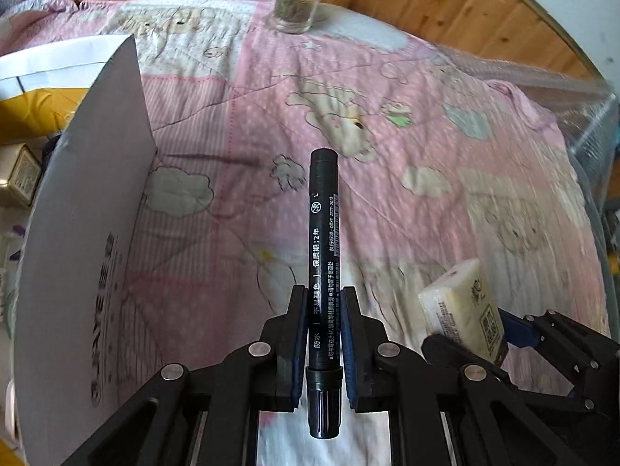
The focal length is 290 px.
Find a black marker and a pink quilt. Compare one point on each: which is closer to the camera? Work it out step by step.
Black marker: at (324, 367), depth: about 10.5 cm
Pink quilt: at (455, 168), depth: about 32.3 cm
Depths: 10.5 < 32.3
Answer: black marker
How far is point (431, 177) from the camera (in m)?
0.300
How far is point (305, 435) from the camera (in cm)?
16.2
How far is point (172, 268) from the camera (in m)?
0.187
